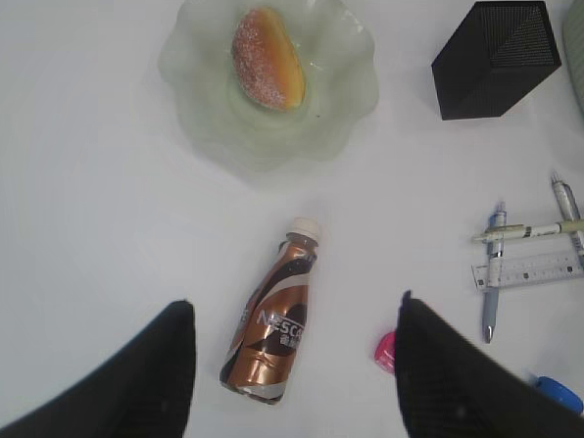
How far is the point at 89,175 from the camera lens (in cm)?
48.3

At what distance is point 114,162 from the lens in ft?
1.605

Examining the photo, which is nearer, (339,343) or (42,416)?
(42,416)

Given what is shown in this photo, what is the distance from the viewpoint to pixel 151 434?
0.087 m

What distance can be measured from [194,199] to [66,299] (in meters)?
0.151

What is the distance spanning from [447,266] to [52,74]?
1.501 ft

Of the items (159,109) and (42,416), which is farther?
(159,109)

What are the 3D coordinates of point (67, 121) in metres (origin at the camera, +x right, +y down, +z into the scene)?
(-0.231, -0.101, 0.494)

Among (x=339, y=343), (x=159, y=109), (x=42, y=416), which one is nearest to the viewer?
(x=42, y=416)

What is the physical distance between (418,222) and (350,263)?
0.087 metres

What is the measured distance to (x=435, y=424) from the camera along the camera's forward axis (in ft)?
0.312

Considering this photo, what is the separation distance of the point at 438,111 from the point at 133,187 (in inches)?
13.53

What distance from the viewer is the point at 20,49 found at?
0.506 metres

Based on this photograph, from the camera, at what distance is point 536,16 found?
46.7cm

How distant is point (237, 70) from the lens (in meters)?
0.494

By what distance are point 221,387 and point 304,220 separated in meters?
0.172

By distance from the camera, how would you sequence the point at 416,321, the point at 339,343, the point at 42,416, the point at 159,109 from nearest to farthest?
the point at 42,416 → the point at 416,321 → the point at 339,343 → the point at 159,109

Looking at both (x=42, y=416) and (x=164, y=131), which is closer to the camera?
(x=42, y=416)

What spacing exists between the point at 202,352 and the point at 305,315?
0.106m

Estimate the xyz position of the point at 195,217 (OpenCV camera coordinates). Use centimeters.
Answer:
(-9.7, -0.2, 48.5)

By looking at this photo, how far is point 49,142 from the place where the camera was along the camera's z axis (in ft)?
1.594

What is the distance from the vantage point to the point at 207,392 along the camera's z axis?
0.448m

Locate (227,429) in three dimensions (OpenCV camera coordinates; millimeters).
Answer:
(-58, 190, 443)
